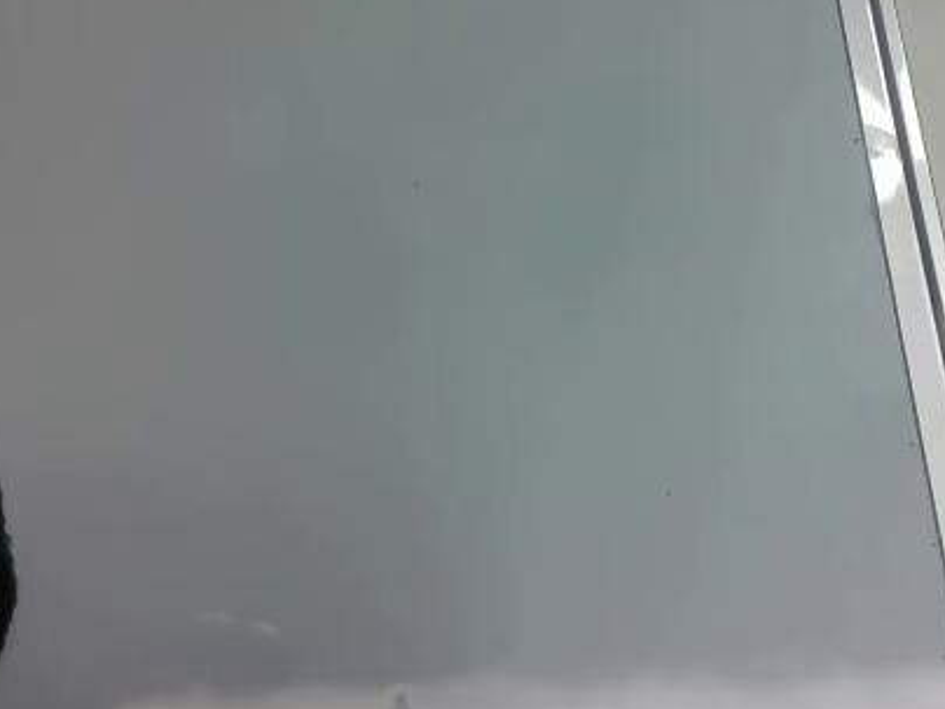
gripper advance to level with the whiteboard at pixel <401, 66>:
12.1 inches.
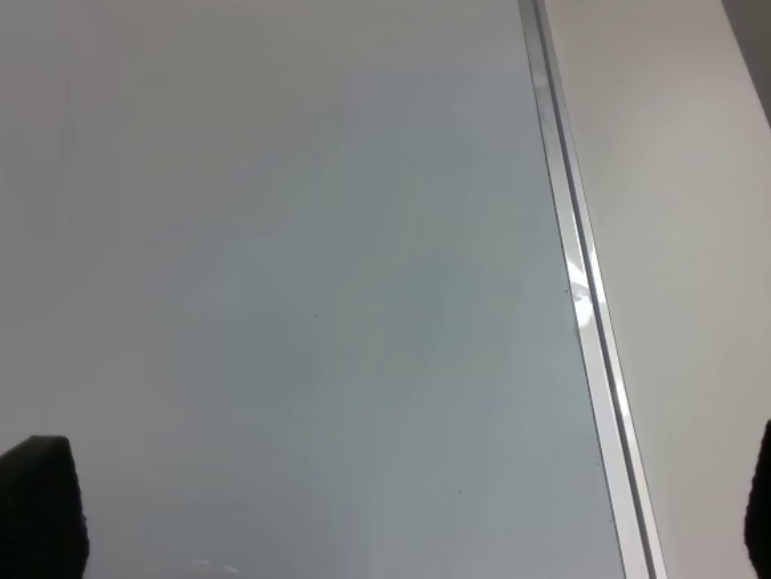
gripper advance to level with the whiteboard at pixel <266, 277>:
11.5 inches.
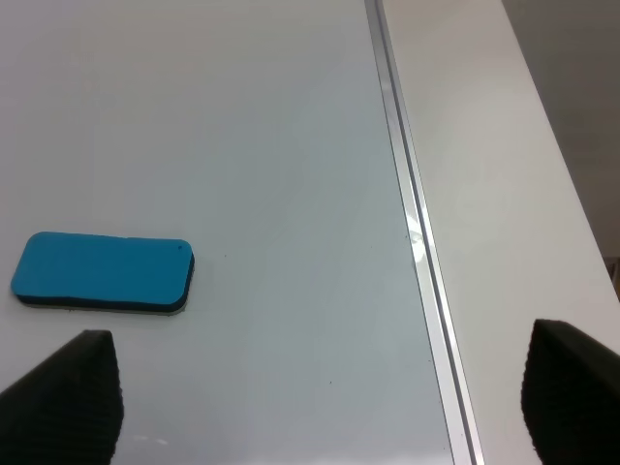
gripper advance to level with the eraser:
9.5 inches.
